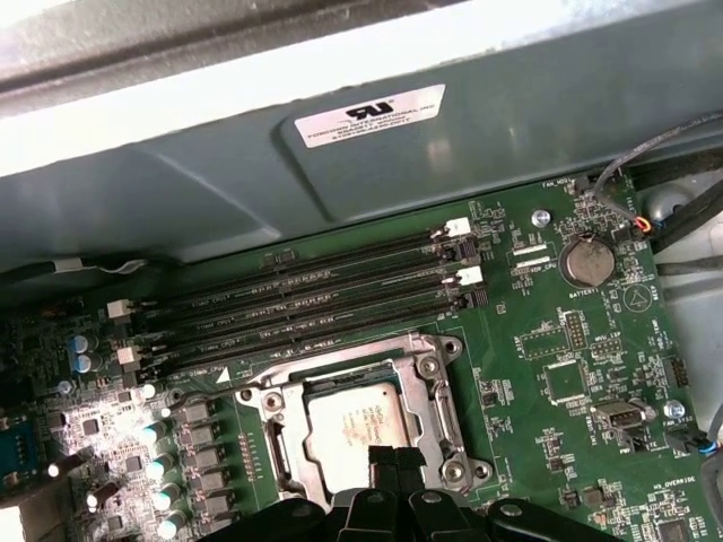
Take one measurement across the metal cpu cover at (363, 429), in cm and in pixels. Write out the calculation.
Physical size: about 8.2 cm
Endpoints: (268, 452), (453, 409)
Size in the image = sqrt((453 - 268)^2 + (452 - 409)^2) = 190 px
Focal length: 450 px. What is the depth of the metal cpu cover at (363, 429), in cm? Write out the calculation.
Distance from the camera = focal length * physical size / size in the image = 450 * 8.2 / 190 = 19.4 cm
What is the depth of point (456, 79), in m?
0.09
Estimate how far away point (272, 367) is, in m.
0.20
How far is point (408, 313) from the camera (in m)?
0.20
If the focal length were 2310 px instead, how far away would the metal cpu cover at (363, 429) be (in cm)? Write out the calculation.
Distance from the camera = focal length * physical size / size in the image = 2310 * 8.2 / 190 = 99.7 cm
